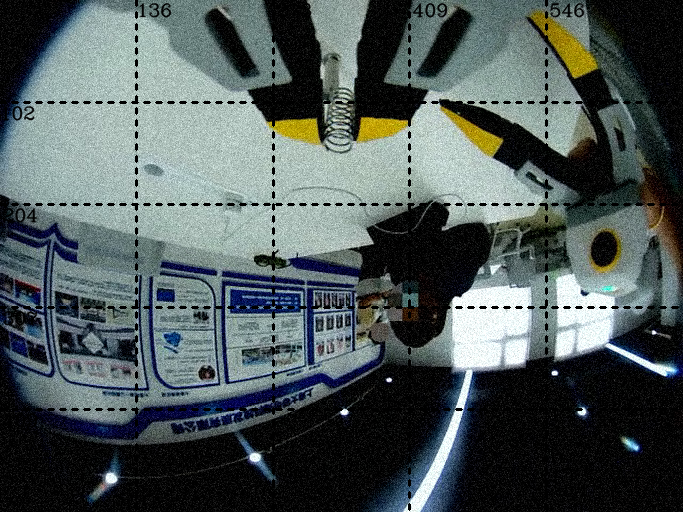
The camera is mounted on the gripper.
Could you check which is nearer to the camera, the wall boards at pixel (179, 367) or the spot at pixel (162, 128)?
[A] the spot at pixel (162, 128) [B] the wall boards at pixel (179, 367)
A
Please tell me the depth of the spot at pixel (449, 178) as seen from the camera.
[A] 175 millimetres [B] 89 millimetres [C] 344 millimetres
C
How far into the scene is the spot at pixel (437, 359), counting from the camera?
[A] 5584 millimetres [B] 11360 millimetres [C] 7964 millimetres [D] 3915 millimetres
D
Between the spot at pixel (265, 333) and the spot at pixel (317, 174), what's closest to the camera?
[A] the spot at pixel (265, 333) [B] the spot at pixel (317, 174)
B
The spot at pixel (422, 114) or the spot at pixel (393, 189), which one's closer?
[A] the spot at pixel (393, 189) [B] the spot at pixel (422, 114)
B
